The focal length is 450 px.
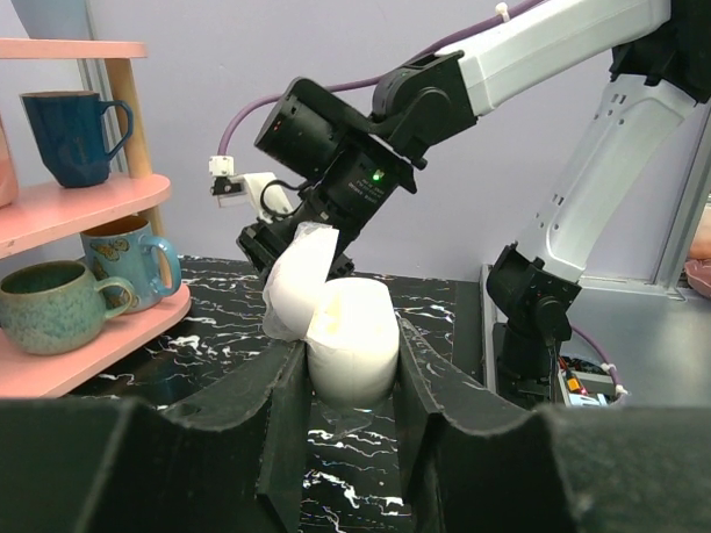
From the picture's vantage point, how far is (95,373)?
0.521 meters

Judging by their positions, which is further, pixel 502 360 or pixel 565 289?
pixel 502 360

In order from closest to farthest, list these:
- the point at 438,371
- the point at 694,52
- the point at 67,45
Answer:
1. the point at 438,371
2. the point at 694,52
3. the point at 67,45

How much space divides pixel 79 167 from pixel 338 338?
58.6 cm

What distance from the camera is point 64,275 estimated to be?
0.550m

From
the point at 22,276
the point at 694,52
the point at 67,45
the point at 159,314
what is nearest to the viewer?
the point at 694,52

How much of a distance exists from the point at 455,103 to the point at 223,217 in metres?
0.621

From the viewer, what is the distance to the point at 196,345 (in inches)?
23.52

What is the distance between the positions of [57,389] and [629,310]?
0.763 metres

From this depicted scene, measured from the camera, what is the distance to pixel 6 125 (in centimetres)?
68.2

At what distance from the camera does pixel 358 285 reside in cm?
13.4

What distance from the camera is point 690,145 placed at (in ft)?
2.202

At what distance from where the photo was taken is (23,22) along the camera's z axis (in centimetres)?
49.6

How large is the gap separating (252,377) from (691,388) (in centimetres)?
60.4

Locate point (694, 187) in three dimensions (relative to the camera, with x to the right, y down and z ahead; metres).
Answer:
(0.519, -0.121, 0.686)

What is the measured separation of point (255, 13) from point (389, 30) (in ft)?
0.710

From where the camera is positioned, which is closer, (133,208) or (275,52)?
(133,208)

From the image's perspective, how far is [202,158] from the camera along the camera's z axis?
834mm

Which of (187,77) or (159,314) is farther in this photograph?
(187,77)

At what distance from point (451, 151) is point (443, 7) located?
210 millimetres

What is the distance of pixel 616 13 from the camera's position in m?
0.356

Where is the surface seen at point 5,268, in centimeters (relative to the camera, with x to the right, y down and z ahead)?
(-54.8, 0.4, 70.3)

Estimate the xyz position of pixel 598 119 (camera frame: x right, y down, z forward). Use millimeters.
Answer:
(226, -137, 418)
